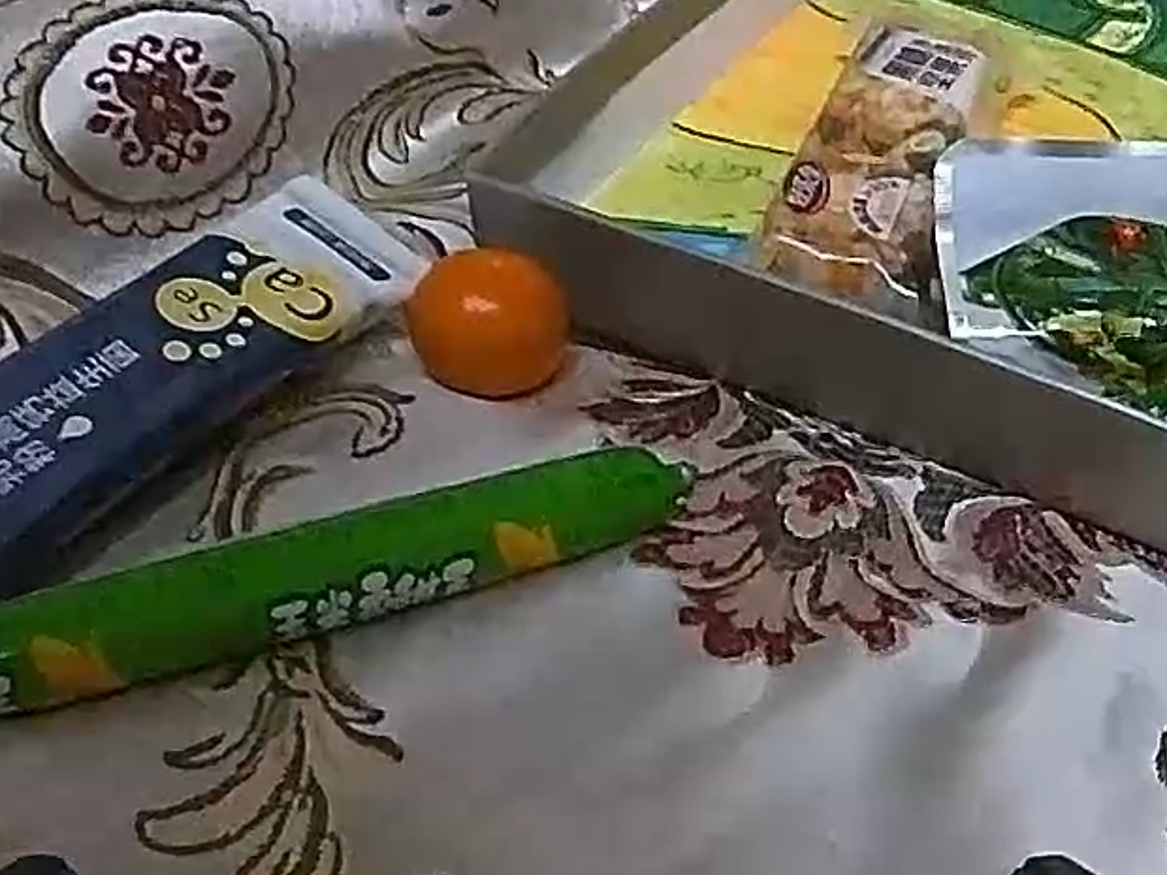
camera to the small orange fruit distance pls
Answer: 28.6 centimeters
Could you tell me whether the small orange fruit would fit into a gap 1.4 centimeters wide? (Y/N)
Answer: N
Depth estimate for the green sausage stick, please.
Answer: 22.4 centimeters
